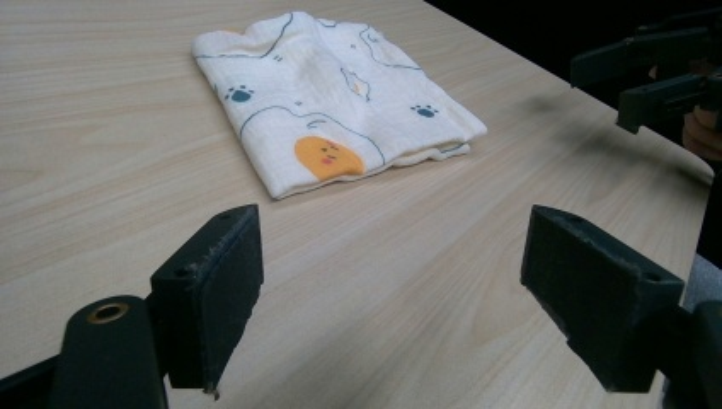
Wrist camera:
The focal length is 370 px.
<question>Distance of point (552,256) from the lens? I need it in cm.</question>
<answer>The depth is 8.4 cm.</answer>
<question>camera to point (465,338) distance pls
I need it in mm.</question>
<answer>Somewhere near 151 mm.</answer>
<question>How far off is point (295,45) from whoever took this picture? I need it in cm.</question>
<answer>Roughly 24.9 cm from the viewpoint.</answer>
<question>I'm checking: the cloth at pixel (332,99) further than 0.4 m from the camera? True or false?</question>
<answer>false</answer>
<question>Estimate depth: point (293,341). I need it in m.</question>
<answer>Around 0.132 m.</answer>
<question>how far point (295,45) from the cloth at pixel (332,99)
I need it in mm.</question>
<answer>That's roughly 59 mm.</answer>
